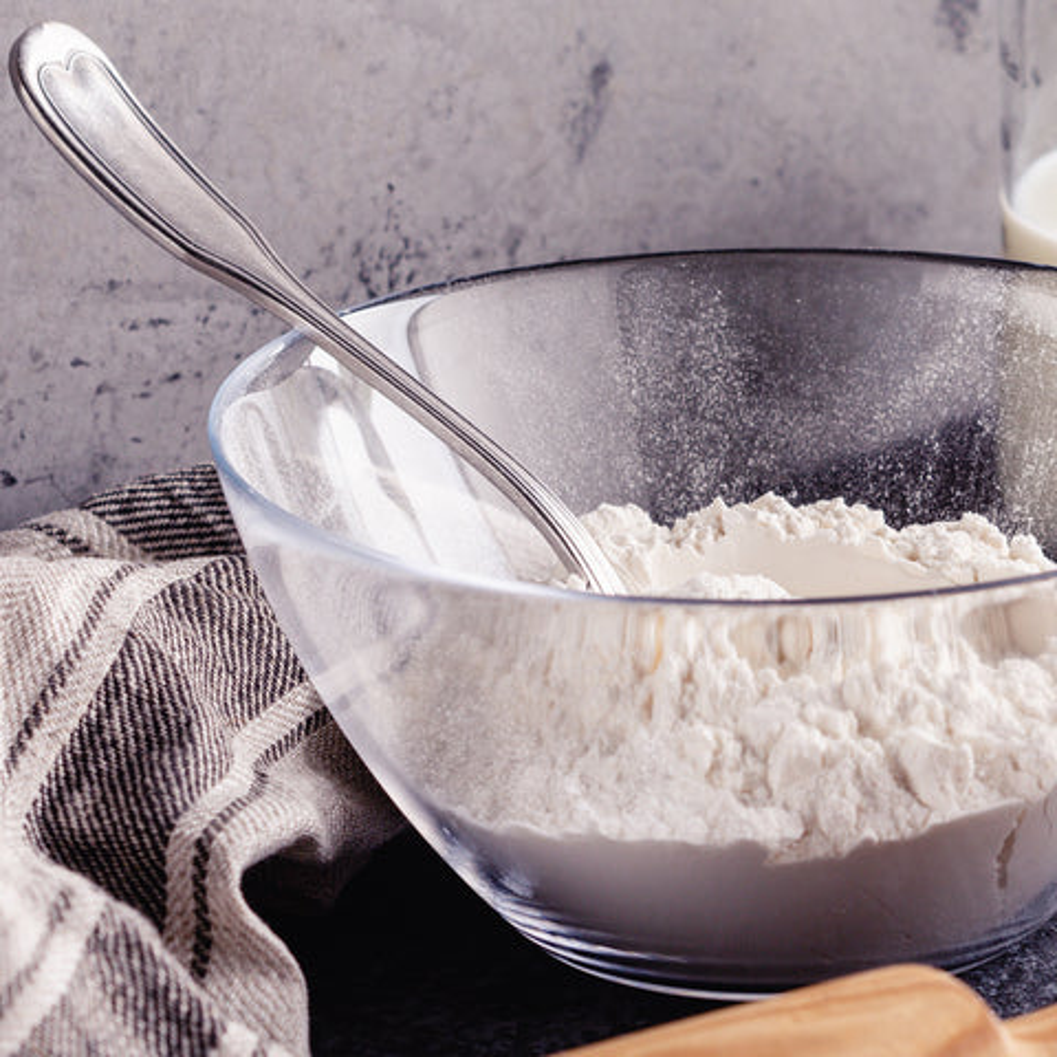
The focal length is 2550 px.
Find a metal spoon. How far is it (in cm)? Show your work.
Position in the image: (245, 256)
Endpoints: (12, 49), (619, 586)
Size in the image = √((619 − 12)² + (586 − 49)²) = 810 px
Actual size ≈ 13.5 cm
Distance from the camera = focal length × actual size / size in the image = 2550 × 13.5 / 810 = 42.5 cm
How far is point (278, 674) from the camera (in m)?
0.429
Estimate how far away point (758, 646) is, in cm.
34.8
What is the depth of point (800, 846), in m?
0.356
